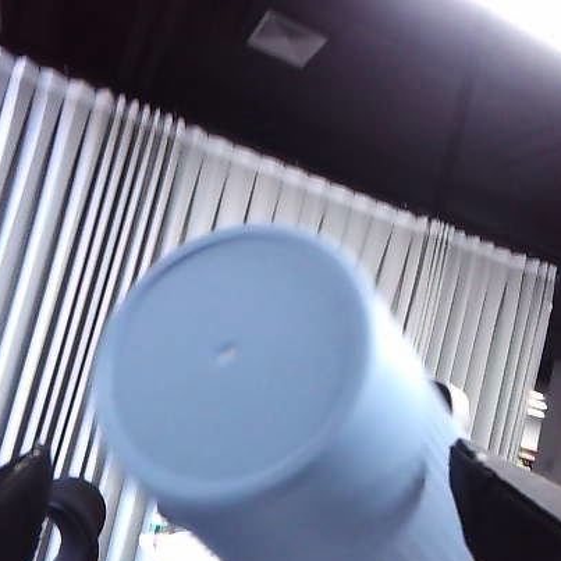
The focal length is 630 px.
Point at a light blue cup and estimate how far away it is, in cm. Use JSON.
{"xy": [270, 430], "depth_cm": 11.3}
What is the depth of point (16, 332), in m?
3.07
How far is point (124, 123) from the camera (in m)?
3.18
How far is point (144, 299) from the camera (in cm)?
13.9
